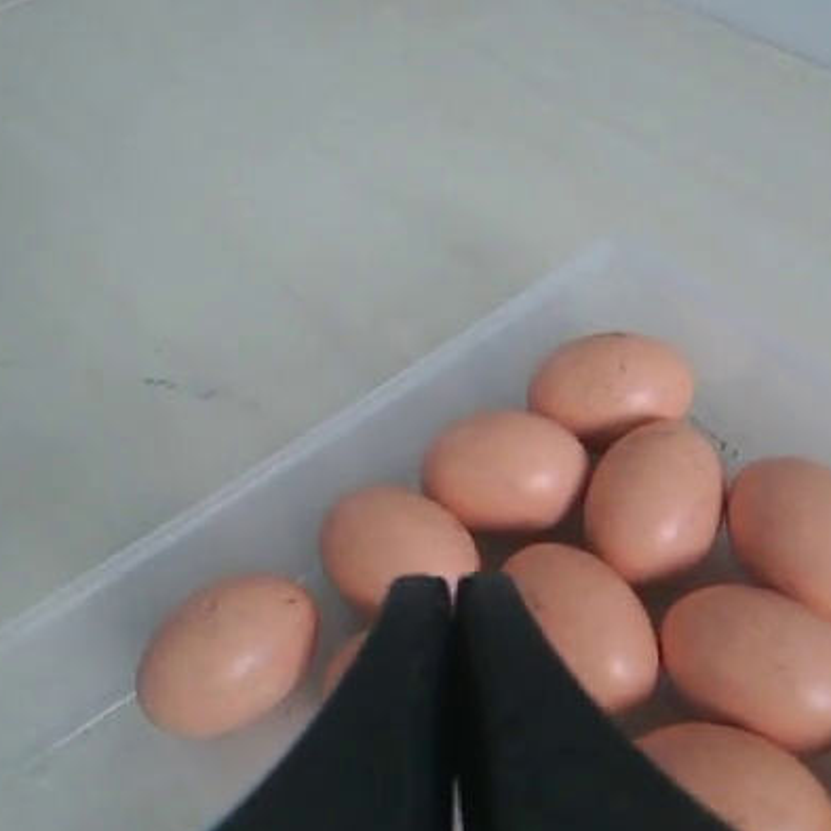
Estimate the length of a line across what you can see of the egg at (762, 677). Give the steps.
Actual size ≈ 3.8 cm
Opposite edges: (742, 726), (793, 602)
Size in the image = √((793 - 742)² + (726 - 602)²) = 134 px
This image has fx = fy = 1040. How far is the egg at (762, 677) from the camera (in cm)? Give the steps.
Depth = focal length · actual size / size in the image = 1040 · 3.8 / 134 = 29.5 cm
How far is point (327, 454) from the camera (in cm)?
34.0
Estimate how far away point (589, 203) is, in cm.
49.7
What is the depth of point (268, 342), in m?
0.459
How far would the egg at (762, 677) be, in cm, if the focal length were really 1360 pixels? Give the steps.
Depth = focal length · actual size / size in the image = 1360 · 3.8 / 134 = 38.6 cm
